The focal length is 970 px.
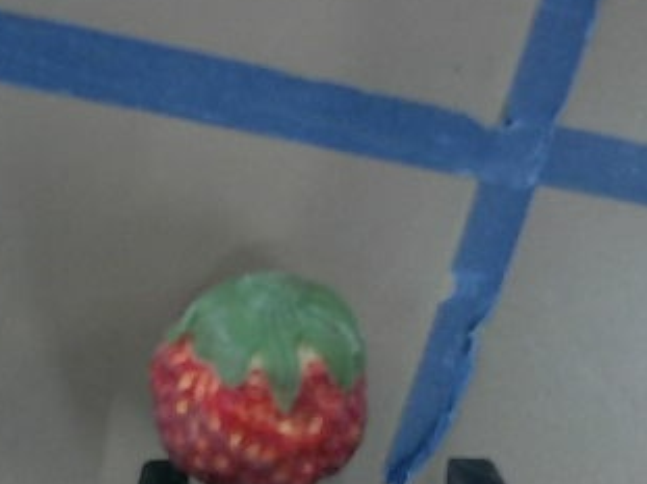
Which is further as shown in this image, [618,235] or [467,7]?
[618,235]

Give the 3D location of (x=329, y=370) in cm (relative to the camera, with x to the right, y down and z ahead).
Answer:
(0.1, 1.8, 13.3)

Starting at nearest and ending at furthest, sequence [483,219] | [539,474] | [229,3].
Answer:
[229,3], [483,219], [539,474]

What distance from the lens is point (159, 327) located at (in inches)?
5.90

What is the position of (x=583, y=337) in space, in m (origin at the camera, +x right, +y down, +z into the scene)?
(0.045, 0.017, 0.172)

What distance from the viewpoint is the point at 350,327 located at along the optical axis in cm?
14.1

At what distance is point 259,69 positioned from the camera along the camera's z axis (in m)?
0.141

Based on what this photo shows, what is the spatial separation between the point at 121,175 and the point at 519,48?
0.206ft

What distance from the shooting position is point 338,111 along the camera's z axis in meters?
0.146

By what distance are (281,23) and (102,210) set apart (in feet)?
0.123

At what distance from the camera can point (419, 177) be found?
0.504 ft

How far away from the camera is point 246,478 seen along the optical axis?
0.431ft

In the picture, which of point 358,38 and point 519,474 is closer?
point 358,38

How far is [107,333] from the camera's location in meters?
0.148

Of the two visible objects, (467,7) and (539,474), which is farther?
(539,474)

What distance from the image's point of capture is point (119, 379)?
0.494 ft

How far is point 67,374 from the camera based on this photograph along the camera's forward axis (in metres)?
0.148

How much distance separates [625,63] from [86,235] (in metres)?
0.088

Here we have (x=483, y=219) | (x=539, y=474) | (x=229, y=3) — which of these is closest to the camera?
(x=229, y=3)

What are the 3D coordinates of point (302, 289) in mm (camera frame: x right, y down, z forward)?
(-3, 7, 141)

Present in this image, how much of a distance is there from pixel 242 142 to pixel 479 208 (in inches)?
1.60

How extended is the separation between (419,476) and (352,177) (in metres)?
0.058
